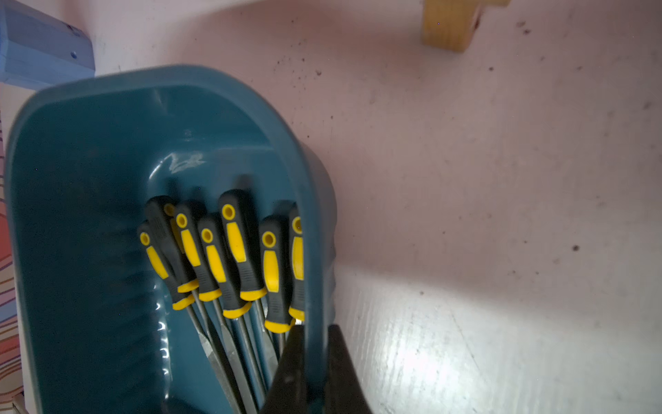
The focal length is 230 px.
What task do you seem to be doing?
Possibly grasping or moving the teal bin.
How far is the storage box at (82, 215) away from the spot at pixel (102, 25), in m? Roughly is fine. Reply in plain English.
The actual distance between the storage box at (82, 215) and the spot at pixel (102, 25) is close to 0.18 m.
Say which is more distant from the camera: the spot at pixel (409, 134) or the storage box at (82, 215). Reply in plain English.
Of the spot at pixel (409, 134) and the storage box at (82, 215), the more remote from the camera is the storage box at (82, 215).
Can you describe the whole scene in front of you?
I'm looking down at a pale, speckled surface with a teal plastic bin on the left, which holds several hand tools with black and yellow handles. A yellowish block is partly in view at the top, and a blue-grey object sits in the top left corner. My dark gripper is at the bottom edge of the view.
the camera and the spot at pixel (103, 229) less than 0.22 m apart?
yes
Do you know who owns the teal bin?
No, I can't tell from the photo.
